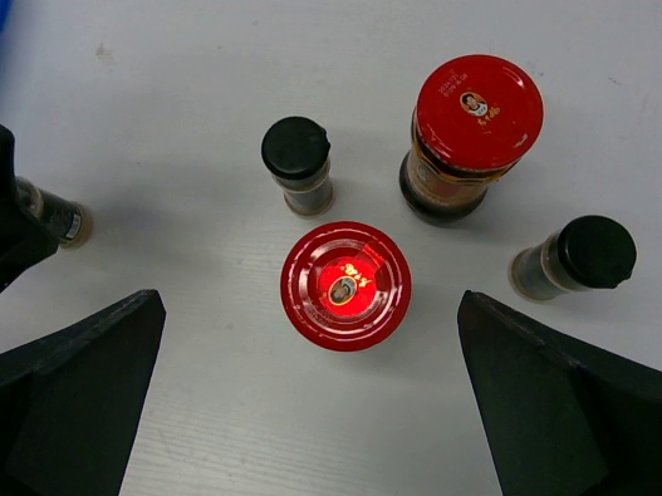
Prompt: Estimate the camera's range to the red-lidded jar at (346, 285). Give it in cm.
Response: 25

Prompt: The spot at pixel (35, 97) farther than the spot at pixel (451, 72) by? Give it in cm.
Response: 16

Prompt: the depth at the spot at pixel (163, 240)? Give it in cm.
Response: 39

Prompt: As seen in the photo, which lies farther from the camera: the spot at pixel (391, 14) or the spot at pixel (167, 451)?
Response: spot at pixel (391, 14)

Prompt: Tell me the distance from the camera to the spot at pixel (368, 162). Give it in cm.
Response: 40

